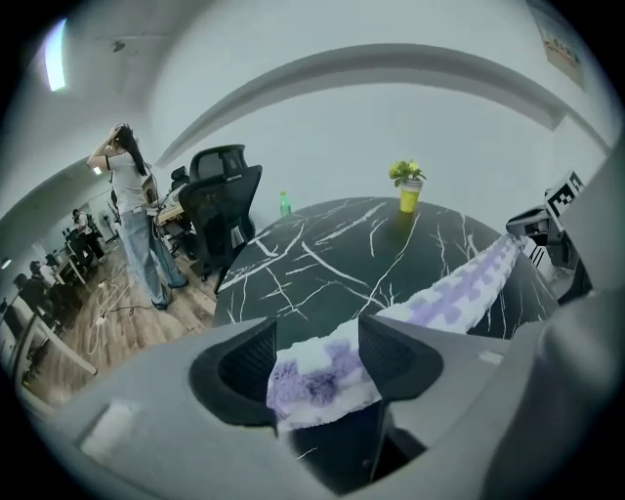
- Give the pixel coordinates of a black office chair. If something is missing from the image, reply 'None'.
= (223, 195)
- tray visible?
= no
